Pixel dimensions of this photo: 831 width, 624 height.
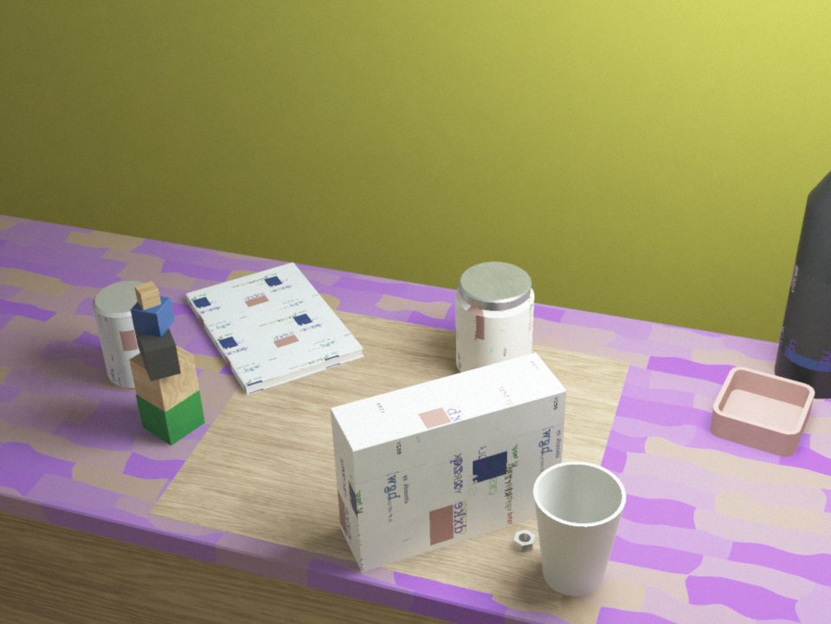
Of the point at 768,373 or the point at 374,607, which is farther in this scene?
the point at 374,607

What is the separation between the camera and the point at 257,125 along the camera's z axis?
5.852ft

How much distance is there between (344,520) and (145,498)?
0.225 m

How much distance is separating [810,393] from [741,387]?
8.1 cm

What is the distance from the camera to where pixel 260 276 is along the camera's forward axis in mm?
1545

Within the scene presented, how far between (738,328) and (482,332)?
1.852 feet

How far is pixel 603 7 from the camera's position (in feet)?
4.942

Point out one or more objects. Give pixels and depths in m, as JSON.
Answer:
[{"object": "book", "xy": [273, 328], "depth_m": 1.450}, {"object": "cube", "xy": [166, 386], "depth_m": 1.252}]

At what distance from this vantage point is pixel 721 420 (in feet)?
4.160

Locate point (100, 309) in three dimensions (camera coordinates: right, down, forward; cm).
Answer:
(-35.8, -0.2, 132.2)

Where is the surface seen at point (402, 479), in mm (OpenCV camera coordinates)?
(-12, 157, 1087)

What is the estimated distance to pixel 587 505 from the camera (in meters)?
1.118

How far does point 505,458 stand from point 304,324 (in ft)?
1.376

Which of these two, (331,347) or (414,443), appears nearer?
(414,443)

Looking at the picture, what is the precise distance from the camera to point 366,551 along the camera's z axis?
112.1 centimetres

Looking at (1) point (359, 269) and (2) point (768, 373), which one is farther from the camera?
(1) point (359, 269)

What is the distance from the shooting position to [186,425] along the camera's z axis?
1.301 m

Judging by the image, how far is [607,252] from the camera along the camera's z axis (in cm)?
171.2
